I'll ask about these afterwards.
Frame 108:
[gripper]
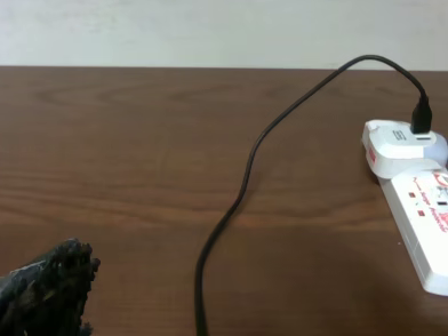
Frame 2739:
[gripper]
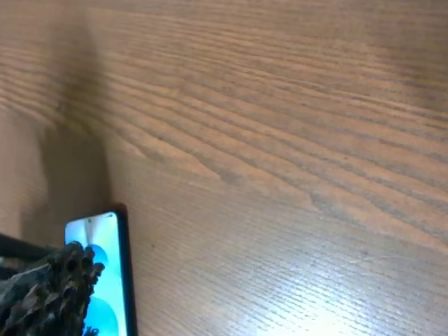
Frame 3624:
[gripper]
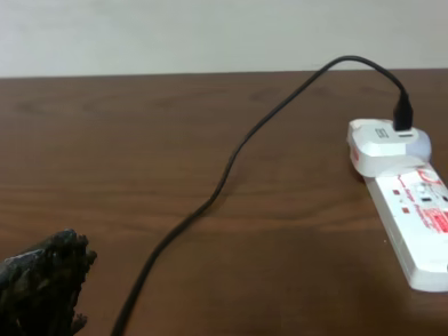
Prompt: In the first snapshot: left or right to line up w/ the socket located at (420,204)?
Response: right

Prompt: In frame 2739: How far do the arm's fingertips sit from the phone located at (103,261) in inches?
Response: 11.7

